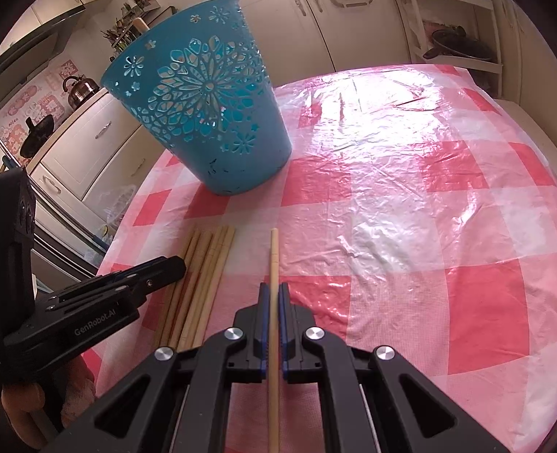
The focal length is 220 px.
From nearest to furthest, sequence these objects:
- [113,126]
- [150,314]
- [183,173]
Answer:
[150,314], [183,173], [113,126]

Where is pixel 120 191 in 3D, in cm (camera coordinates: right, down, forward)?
(-78.2, -18.0, 89.8)

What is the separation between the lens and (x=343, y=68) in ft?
2.63

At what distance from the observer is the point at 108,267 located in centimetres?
22.5

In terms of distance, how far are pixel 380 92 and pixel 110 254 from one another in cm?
40.5

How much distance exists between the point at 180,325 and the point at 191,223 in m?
0.10

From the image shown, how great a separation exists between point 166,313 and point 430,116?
29.6 centimetres

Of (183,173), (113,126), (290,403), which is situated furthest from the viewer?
(113,126)

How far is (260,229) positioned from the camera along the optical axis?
16.6 cm

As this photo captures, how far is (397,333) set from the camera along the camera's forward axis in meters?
0.09

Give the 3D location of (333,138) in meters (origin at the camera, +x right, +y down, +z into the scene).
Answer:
(0.052, -0.084, 0.196)

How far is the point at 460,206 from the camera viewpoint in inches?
4.26

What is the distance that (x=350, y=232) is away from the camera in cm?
13.4

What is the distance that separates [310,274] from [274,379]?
63mm

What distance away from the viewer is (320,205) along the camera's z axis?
156 mm

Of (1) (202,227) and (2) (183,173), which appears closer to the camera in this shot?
(1) (202,227)

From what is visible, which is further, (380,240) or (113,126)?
(113,126)

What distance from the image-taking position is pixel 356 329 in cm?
9.9

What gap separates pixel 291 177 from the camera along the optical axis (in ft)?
0.61

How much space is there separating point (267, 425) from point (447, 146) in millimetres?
230

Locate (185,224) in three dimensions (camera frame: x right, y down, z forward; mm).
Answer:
(-92, -2, 208)

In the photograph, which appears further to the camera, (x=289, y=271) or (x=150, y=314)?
(x=150, y=314)

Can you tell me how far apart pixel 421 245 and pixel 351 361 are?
0.08 metres
